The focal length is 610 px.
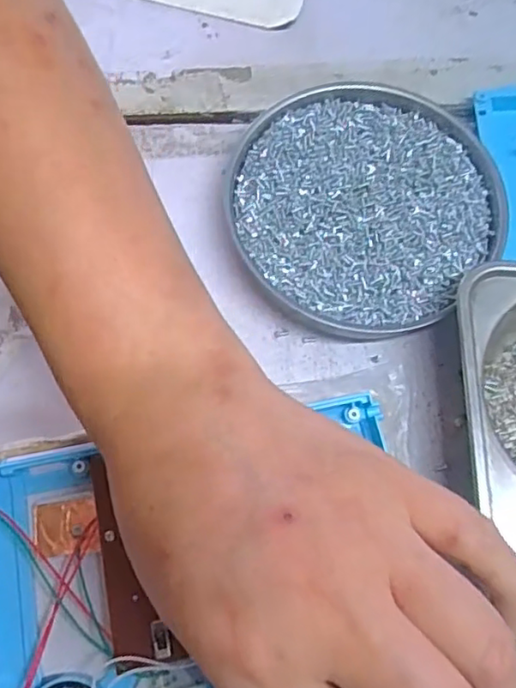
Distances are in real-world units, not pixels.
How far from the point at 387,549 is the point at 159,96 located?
0.887 feet

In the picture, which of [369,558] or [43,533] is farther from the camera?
[43,533]

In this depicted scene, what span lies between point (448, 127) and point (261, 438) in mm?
222

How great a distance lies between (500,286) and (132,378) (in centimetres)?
17.5

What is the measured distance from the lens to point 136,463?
0.582 feet

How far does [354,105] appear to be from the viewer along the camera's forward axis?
323mm

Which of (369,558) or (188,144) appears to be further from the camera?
(188,144)

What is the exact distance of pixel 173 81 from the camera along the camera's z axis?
33.6 centimetres

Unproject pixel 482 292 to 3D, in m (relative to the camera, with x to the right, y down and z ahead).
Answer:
(0.099, -0.023, 0.269)

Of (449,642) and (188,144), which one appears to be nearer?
(449,642)

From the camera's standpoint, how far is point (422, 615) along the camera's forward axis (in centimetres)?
15.3

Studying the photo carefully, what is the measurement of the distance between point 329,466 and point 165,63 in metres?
0.264

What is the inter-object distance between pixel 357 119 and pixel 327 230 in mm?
66

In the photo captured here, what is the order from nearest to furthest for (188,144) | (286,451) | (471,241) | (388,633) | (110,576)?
(388,633)
(286,451)
(110,576)
(471,241)
(188,144)

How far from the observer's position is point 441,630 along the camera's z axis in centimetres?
15.3

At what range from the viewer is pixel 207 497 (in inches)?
6.60

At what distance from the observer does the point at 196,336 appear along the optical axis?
7.43 inches

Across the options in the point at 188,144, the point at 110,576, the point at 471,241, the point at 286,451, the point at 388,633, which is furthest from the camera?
the point at 188,144

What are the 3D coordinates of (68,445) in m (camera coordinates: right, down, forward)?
(-0.073, 0.039, 0.235)

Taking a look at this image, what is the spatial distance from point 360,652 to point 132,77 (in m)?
0.306

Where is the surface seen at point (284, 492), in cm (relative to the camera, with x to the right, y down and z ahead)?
(0.7, 4.0, 16.6)

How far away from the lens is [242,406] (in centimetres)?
18.6

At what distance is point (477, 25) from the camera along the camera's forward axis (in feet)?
1.188
